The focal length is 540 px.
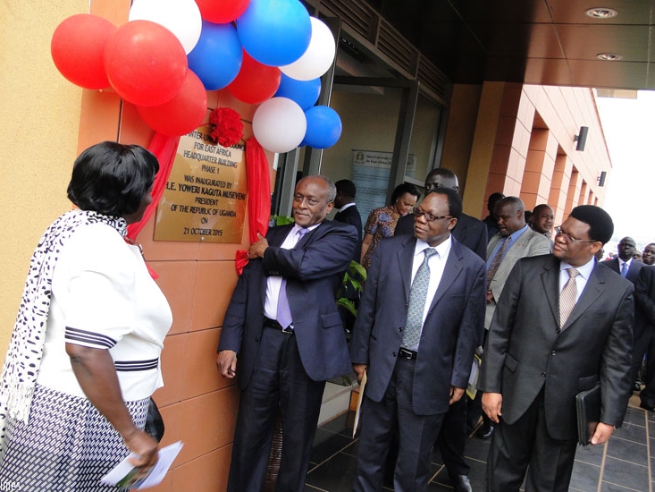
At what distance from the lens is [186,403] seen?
268cm

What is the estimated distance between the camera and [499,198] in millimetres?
5790

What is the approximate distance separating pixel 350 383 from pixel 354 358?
738mm

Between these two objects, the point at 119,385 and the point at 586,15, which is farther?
the point at 586,15

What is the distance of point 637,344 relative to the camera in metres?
6.39

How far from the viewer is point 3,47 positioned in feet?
7.19

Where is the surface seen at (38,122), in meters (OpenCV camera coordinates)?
(-1.14, -0.49, 2.13)

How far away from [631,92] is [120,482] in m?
14.2

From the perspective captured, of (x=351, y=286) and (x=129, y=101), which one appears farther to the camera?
(x=351, y=286)

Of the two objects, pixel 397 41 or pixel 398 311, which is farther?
pixel 397 41

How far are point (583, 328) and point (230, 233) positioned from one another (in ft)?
5.79

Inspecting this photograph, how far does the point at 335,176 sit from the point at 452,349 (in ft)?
14.4

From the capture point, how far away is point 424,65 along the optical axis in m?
6.19

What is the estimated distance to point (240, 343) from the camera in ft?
9.13

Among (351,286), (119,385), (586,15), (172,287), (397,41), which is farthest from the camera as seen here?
(397,41)

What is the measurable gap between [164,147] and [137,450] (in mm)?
1207

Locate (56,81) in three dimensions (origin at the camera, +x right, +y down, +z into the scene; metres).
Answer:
(-1.05, -0.63, 2.08)

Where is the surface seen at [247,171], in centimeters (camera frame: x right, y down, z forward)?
(-41, -38, 277)

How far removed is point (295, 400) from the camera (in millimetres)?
2784

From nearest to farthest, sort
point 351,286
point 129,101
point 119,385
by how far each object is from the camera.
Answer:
point 119,385 < point 129,101 < point 351,286

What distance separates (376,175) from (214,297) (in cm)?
420

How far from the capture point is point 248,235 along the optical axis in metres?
2.89

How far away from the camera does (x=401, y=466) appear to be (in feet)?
9.25
